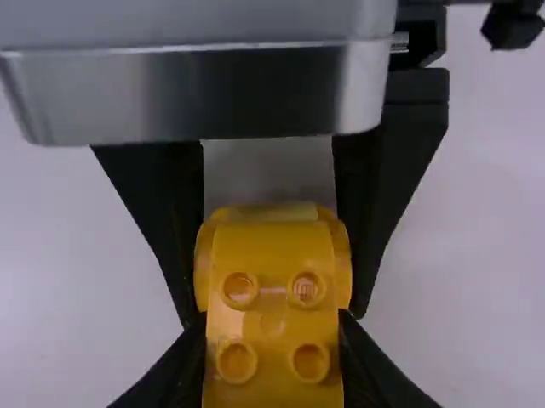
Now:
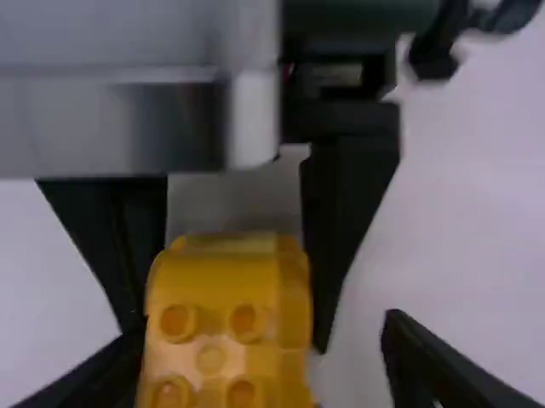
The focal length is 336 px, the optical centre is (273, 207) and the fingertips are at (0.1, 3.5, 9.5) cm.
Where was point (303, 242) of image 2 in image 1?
[337, 213]
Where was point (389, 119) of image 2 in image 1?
[440, 87]
